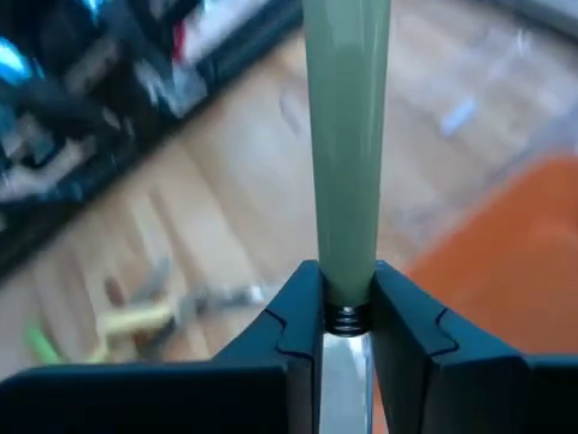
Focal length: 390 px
> The surface at (7, 365) and the surface at (335, 129): which of them is farther from the lens? Return JSON.
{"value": "surface at (7, 365)"}
> Need depth of the surface at (488, 317) from the camera. I need it in m. Return JSON.
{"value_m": 0.277}
> distance camera the surface at (86, 312)
I need it in m. Return JSON.
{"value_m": 0.450}
> What's the camera depth reading for the surface at (224, 162) in m? Return JSON.
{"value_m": 0.456}
> distance from camera to the surface at (273, 77) in m? Return JSON.
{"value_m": 0.479}
> From where this photo was taken, how far away is the surface at (255, 271) in m? Return JSON.
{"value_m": 0.379}
